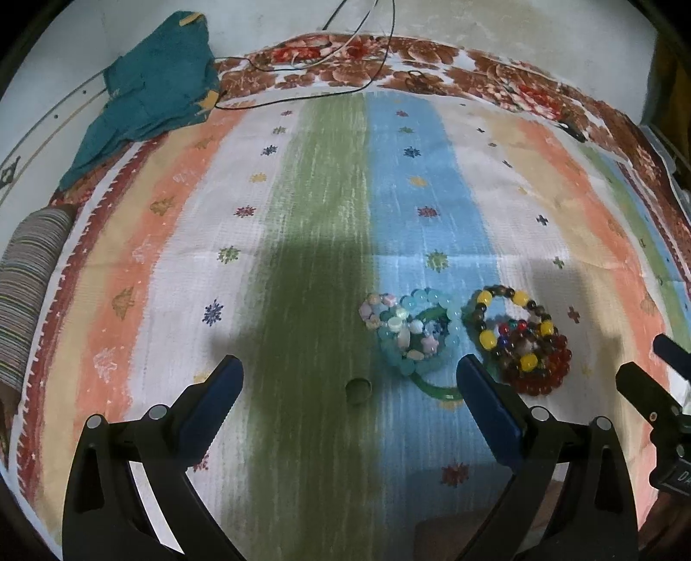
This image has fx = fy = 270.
Input: farther from camera: point (390, 63) or point (386, 229)?
A) point (390, 63)
B) point (386, 229)
Output: A)
Input: Please report the distance between the lens and point (403, 164).
A) 50 centimeters
B) 29 centimeters
C) 17 centimeters
Output: B)
Input: Work out which of point (464, 165) and point (507, 109) is closer to the camera.
A) point (464, 165)
B) point (507, 109)
Output: A)
Input: What's nearer the camera in this picture, point (377, 89) or point (225, 345)?
A) point (225, 345)
B) point (377, 89)
Output: A)
Input: How distant is point (386, 229) from point (464, 165)?
A) 10 centimeters
B) 6 centimeters
C) 16 centimeters
D) 26 centimeters
Output: C)
